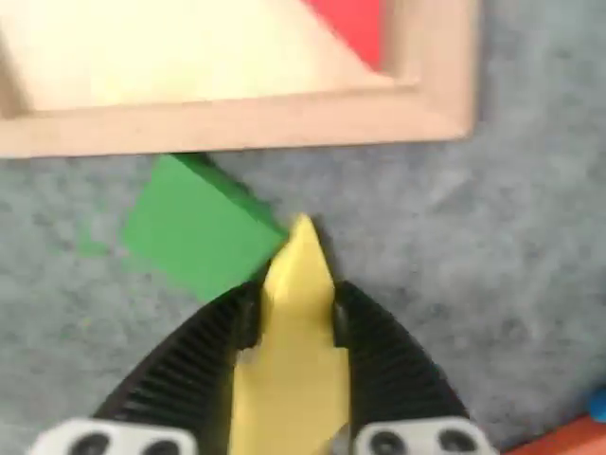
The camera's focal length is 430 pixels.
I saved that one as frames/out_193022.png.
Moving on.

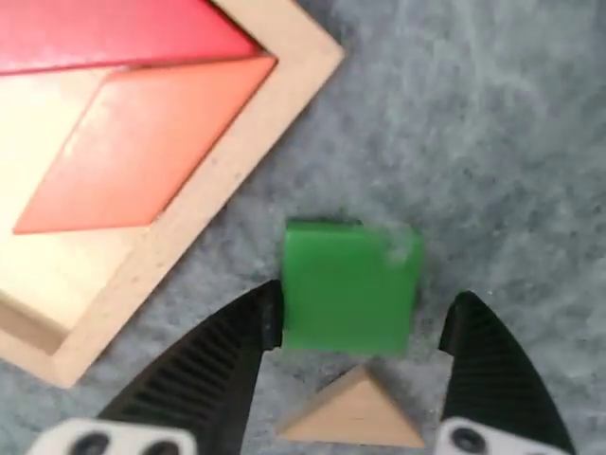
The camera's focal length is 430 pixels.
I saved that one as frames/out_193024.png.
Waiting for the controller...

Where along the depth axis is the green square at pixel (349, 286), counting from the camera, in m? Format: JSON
{"answer_m": 0.11}
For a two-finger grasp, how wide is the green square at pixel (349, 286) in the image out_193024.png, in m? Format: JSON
{"answer_m": 0.04}
